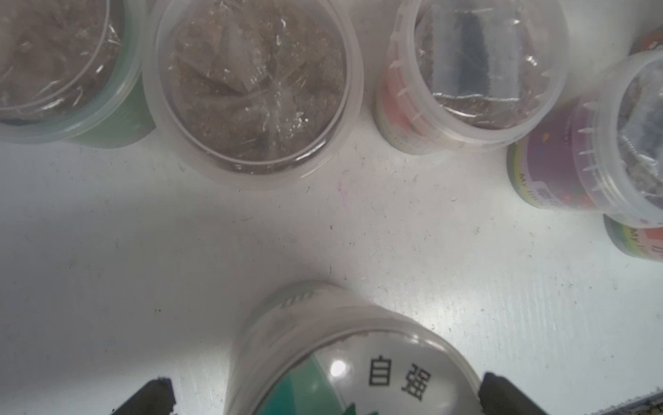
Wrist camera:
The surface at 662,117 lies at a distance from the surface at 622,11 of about 0.112 meters.
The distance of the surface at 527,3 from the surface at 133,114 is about 0.172 meters.
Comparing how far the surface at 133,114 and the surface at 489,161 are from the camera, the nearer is the surface at 133,114.
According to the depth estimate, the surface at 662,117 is 0.150 meters from the camera.
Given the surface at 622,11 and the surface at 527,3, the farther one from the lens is the surface at 622,11.
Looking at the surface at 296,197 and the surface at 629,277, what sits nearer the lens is the surface at 296,197.
